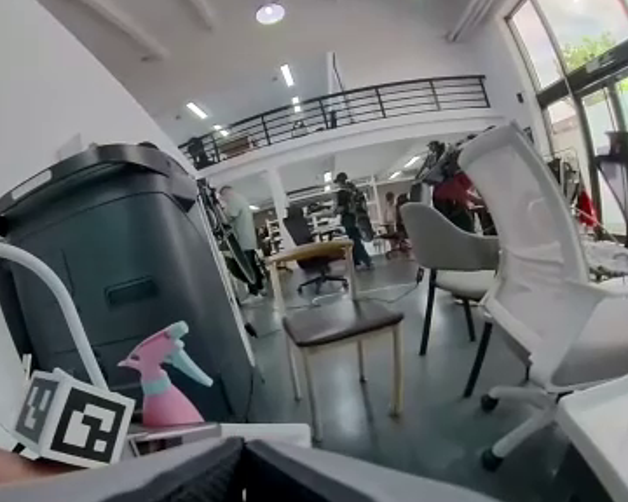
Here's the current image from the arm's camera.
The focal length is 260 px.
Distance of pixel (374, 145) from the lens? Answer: 5605 millimetres.
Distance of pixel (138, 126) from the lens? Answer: 2497 millimetres.
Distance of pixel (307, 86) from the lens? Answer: 5902 millimetres.
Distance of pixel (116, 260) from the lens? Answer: 472 millimetres.
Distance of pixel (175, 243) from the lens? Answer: 559 millimetres.
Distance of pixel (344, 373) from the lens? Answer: 1341 millimetres.
